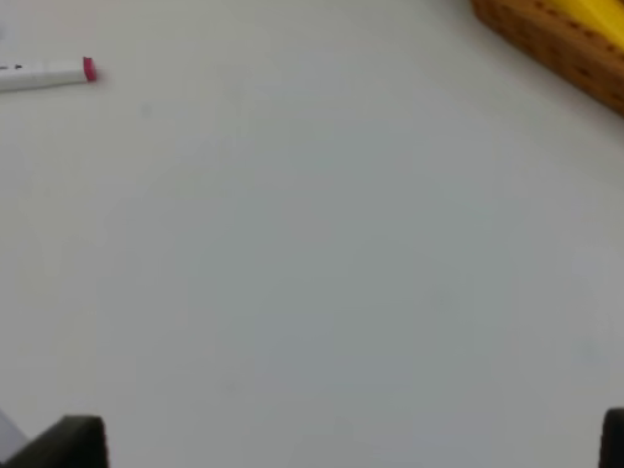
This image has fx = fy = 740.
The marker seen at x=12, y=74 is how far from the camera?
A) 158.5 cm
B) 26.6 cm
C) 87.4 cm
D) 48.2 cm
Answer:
D
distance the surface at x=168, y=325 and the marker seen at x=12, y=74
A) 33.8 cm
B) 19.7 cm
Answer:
B
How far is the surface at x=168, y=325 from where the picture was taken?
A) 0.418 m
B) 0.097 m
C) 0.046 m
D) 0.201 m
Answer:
A
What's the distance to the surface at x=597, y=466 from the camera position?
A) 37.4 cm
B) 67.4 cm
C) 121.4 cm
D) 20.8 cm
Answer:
A
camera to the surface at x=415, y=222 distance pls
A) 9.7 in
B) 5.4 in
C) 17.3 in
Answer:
C
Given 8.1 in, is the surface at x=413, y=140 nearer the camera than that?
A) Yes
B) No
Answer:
B
